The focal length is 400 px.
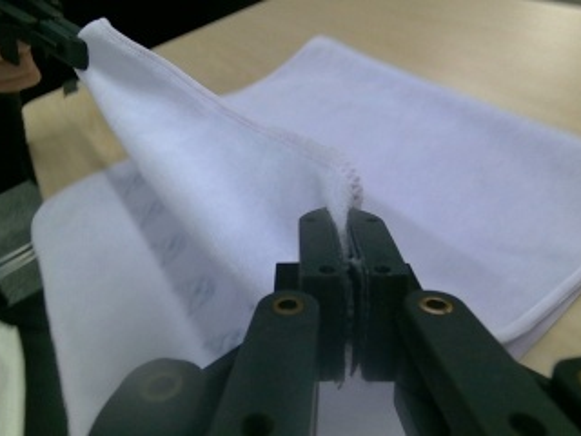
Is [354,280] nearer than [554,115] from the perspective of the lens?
Yes

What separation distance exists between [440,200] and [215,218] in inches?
6.79

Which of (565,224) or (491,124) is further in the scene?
(491,124)

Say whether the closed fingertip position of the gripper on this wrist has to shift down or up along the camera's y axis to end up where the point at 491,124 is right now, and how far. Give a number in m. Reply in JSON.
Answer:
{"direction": "up", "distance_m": 0.084}

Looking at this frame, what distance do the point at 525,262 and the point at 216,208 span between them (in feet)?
0.599

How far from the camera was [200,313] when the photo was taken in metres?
0.258

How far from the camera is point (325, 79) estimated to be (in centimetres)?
44.2

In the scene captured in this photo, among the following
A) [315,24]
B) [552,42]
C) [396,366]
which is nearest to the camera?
[396,366]

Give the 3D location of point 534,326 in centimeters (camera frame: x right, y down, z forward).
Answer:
(13.1, 5.8, 20.7)

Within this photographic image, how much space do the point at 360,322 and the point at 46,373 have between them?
0.332m

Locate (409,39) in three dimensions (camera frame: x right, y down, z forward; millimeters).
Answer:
(145, -218, 474)

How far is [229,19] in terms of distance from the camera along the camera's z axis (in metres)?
0.657

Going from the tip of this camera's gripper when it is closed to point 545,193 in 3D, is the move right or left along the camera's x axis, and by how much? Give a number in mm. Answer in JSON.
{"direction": "right", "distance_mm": 161}

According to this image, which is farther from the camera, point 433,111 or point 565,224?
point 433,111

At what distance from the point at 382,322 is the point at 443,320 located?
1.5cm

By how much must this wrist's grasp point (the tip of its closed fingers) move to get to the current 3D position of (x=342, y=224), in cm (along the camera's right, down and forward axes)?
(0.3, -0.5, 0.3)

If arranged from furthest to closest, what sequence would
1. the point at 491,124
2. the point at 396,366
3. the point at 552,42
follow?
the point at 552,42 → the point at 491,124 → the point at 396,366

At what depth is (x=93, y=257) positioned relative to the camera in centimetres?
31.9

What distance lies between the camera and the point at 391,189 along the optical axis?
0.973ft

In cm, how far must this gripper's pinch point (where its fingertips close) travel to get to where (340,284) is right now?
3.6

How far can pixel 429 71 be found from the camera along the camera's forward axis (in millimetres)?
412

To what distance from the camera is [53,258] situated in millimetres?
329

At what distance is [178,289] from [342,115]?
224 millimetres

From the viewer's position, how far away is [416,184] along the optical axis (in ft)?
0.965

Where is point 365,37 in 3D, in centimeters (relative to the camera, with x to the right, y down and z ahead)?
(9.7, -23.2, 50.2)

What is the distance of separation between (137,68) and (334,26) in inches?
14.15

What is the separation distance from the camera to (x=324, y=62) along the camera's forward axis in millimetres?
463
